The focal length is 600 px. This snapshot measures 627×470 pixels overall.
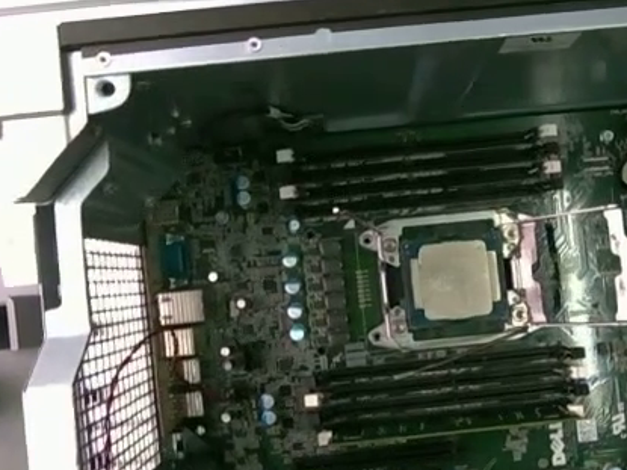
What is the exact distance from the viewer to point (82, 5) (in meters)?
0.387

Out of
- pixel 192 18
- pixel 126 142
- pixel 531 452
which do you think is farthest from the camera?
pixel 531 452

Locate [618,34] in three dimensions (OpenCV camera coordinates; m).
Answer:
(0.110, -0.073, 0.207)

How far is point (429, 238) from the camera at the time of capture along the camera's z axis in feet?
1.117

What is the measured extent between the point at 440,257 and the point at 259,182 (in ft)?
0.371

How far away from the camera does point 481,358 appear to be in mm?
332

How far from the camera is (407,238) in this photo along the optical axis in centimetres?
34.2

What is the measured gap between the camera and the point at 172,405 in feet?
1.077

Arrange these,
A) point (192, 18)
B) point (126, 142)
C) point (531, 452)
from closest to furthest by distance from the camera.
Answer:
point (192, 18), point (126, 142), point (531, 452)

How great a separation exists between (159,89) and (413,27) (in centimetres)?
10.0

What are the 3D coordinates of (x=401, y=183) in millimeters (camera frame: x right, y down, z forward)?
(51, -30, 346)

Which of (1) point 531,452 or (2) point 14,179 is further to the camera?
(1) point 531,452

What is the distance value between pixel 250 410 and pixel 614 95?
0.891 ft

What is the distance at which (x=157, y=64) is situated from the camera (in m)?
0.206

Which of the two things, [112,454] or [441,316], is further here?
[441,316]

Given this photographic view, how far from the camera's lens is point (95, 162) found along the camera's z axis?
0.721ft

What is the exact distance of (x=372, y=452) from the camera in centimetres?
33.6

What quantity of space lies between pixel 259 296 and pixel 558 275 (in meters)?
0.174

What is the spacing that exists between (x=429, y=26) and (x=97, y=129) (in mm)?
119

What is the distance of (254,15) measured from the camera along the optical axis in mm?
203

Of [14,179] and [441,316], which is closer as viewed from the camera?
[14,179]

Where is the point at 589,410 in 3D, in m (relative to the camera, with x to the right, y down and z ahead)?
(0.160, 0.102, 0.329)

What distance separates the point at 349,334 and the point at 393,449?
0.070m
